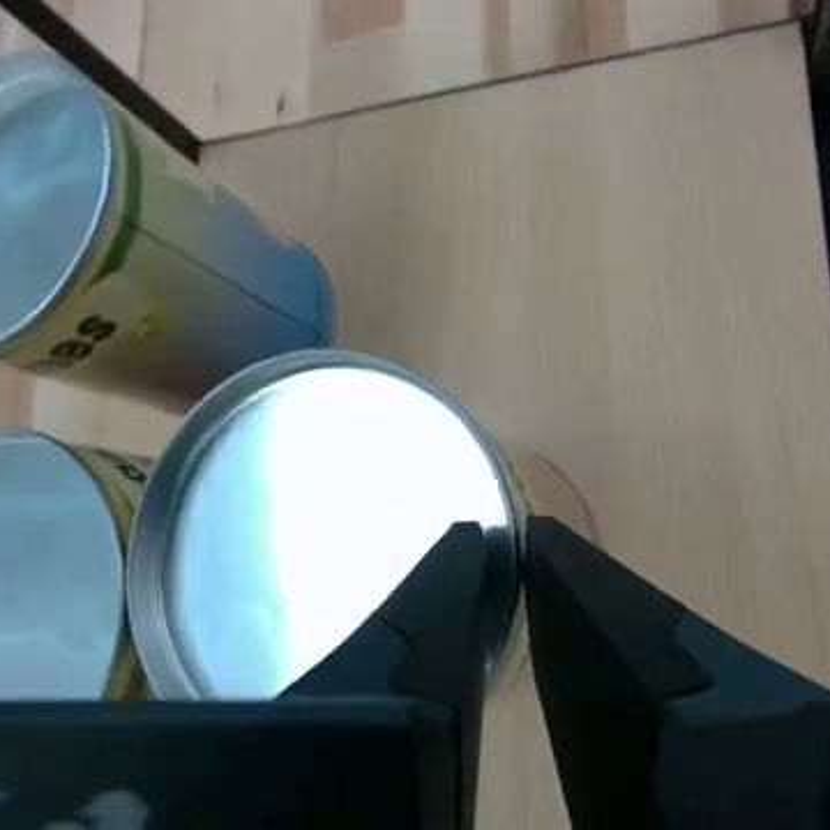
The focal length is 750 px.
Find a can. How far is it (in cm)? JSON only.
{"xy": [79, 266], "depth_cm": 14.4}
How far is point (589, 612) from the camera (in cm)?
7.6
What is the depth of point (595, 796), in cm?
7.5
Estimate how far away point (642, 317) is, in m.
0.20
